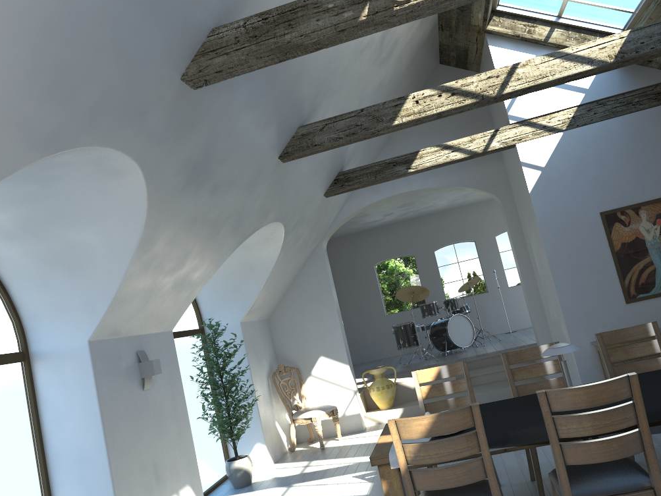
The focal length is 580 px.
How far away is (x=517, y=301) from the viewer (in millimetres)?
12797

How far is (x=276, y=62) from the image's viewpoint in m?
3.42

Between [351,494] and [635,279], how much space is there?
3.85 metres

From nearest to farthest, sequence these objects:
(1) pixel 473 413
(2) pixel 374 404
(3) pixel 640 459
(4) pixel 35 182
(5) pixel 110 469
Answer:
1. (1) pixel 473 413
2. (4) pixel 35 182
3. (5) pixel 110 469
4. (3) pixel 640 459
5. (2) pixel 374 404

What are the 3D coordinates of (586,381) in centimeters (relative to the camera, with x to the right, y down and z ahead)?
(282, 147, 644)

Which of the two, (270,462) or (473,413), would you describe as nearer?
(473,413)

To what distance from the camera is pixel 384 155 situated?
8384 millimetres

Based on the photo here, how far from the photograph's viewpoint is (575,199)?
6619mm

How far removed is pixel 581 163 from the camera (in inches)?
261

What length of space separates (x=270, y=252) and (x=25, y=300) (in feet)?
10.4

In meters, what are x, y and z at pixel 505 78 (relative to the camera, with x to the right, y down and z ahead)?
(1.48, -1.44, 4.94)

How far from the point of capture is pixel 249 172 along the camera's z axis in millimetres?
4935

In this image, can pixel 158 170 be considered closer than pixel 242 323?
Yes

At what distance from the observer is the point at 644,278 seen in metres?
6.41

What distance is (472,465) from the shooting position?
2897mm

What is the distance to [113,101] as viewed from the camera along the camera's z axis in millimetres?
2990

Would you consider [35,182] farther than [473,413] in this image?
Yes

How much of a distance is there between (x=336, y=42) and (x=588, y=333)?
4.72m

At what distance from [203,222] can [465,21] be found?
415 centimetres

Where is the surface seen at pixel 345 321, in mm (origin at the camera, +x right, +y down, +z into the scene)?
(358, 1706, 13505)

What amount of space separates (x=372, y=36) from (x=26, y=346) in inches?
157

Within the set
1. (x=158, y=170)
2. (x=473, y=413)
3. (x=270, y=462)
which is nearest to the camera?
(x=473, y=413)

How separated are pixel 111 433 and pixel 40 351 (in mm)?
812
